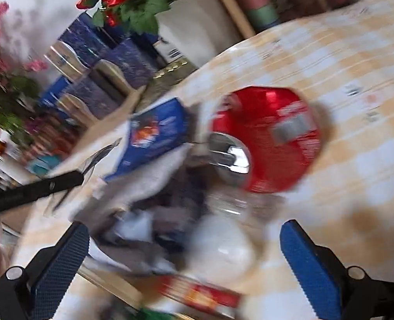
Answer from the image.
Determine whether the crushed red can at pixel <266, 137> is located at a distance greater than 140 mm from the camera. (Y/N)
Y

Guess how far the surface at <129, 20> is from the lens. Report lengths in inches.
15.4

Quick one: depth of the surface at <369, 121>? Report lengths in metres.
0.199

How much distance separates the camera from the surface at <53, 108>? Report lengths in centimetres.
89.3

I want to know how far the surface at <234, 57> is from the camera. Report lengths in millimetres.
440

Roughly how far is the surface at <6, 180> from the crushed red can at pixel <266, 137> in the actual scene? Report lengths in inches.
58.5

